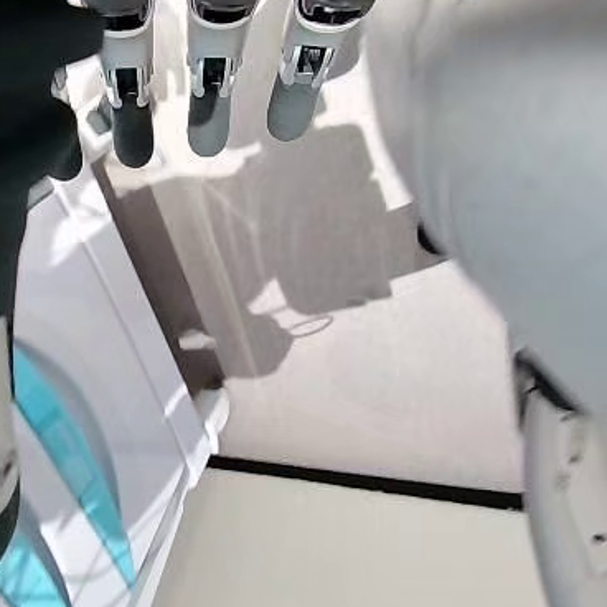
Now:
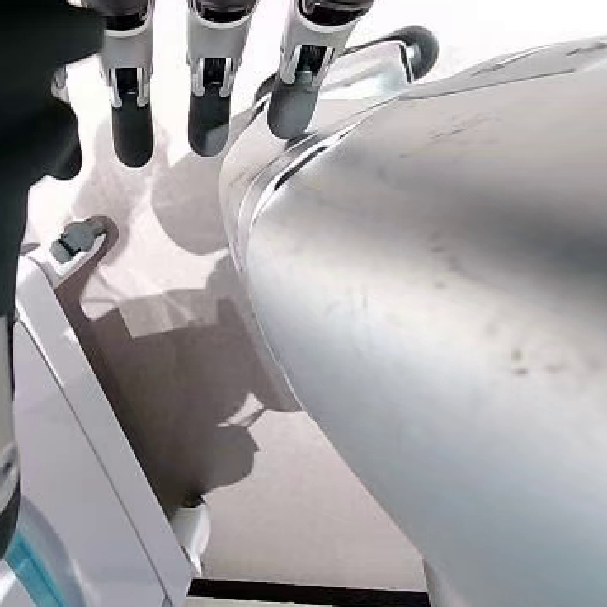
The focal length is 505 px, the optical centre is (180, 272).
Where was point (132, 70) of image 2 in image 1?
on the gripper
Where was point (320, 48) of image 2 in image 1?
on the gripper
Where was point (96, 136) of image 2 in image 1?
out of view
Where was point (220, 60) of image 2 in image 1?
on the gripper
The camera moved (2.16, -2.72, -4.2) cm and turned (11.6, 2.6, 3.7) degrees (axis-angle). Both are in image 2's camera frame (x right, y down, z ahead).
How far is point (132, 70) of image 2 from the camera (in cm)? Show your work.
In image 1: it moves with the camera, so can't triangulate
Estimated depth: about 14.2 cm
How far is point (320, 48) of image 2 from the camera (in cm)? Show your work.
In image 1: it moves with the camera, so can't triangulate
Estimated depth: about 12.9 cm
